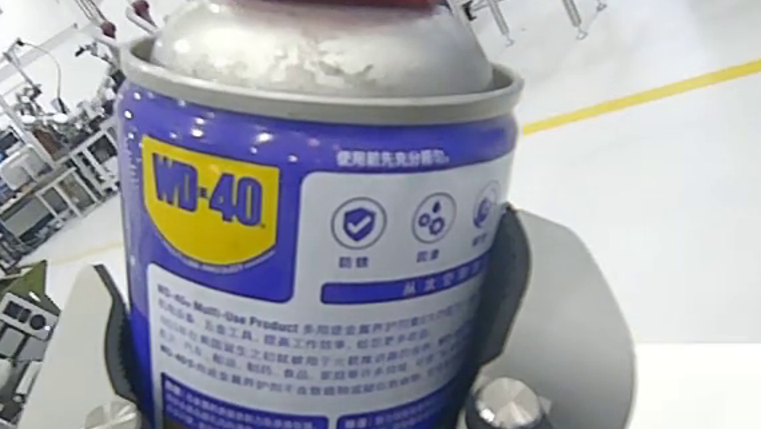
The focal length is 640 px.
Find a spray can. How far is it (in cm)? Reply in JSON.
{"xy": [315, 128], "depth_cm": 7.8}
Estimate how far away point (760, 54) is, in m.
2.10
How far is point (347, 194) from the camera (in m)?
0.08
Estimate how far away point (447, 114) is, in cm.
8.1
